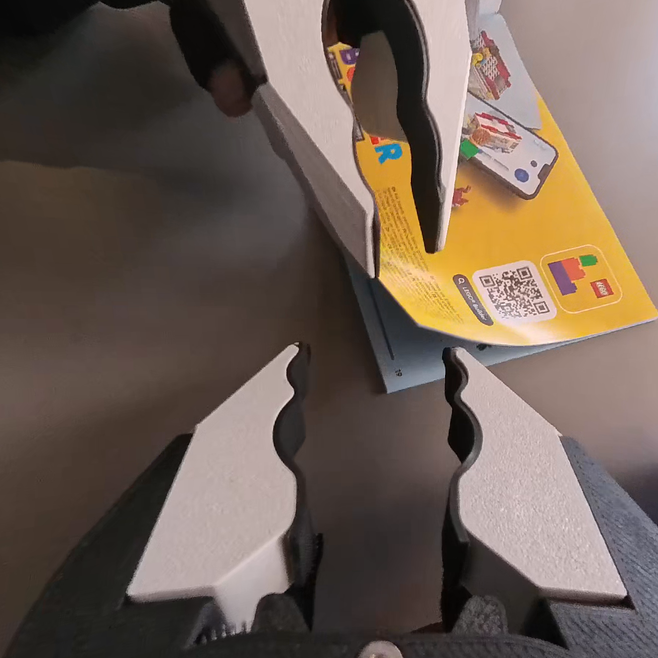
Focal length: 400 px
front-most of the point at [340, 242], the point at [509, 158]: the point at [340, 242]
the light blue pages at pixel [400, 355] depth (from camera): 16.6 cm
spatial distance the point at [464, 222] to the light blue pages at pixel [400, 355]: 7.4 cm
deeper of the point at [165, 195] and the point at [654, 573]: the point at [165, 195]
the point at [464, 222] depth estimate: 19.2 cm
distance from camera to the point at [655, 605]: 5.0 cm
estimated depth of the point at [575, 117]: 21.8 cm
